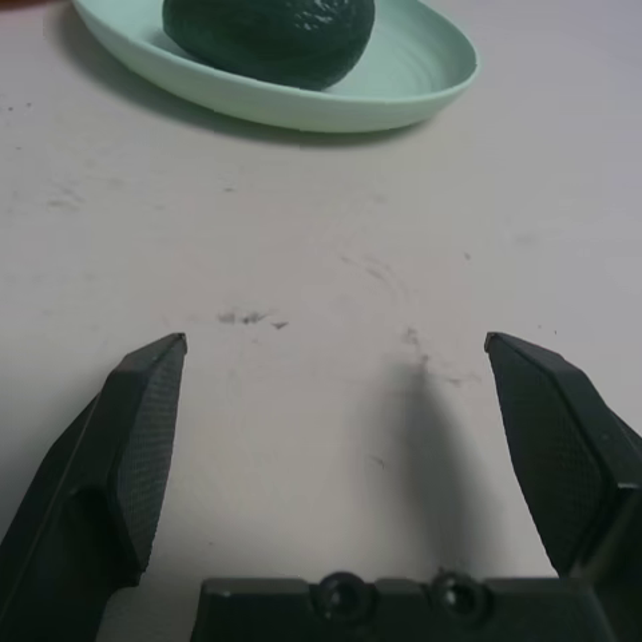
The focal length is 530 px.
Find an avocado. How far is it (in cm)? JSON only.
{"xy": [270, 36], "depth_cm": 19.3}
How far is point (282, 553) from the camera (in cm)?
11.0
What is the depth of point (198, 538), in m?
0.11
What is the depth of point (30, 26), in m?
0.23
